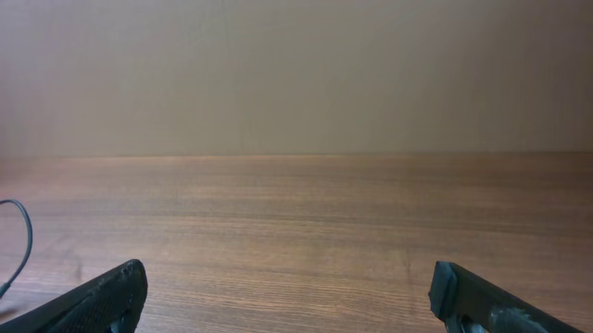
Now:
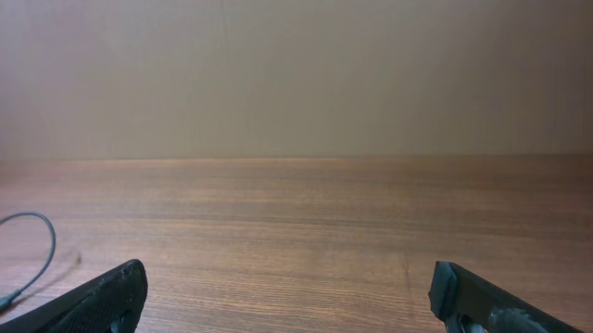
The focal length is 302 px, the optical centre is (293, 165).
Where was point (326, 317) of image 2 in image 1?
[327, 314]
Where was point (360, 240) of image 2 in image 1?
[362, 237]
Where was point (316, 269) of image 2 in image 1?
[317, 266]
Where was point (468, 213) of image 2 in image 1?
[470, 210]
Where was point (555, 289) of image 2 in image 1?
[558, 286]
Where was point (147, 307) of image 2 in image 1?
[148, 304]
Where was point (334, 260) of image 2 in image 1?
[336, 257]
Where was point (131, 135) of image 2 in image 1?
[132, 132]
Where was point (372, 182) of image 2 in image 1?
[374, 179]
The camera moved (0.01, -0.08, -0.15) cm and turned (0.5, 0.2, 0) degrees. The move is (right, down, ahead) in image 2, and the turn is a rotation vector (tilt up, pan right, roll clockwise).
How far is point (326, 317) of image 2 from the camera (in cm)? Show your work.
In image 1: (327, 314)
Lens distortion: small
With the camera's turn undone = (327, 314) rotated by (-0.5, -0.2, 0) degrees = (326, 317)
Disparity in x = 326 - 326 = 0 px, too small to triangulate
Estimated depth ~ 28.9 cm
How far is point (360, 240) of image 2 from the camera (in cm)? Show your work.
In image 1: (362, 237)
Lens distortion: small
With the camera's turn undone = (362, 237) rotated by (-0.5, -0.2, 0) degrees = (361, 240)
Disparity in x = 361 - 360 = 1 px, too small to triangulate
Estimated depth ~ 38.6 cm
